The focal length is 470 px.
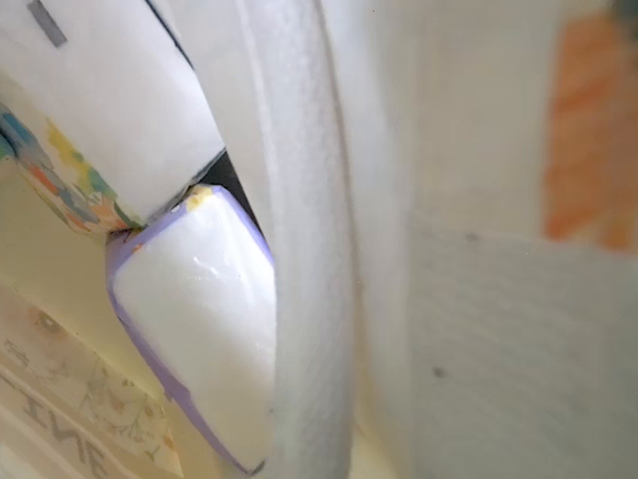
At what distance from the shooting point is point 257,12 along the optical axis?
72 mm

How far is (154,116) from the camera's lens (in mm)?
152

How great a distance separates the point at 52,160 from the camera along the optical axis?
16.4 cm

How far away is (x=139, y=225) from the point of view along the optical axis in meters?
0.16

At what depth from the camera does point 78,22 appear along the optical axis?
0.14m

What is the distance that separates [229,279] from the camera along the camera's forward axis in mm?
157
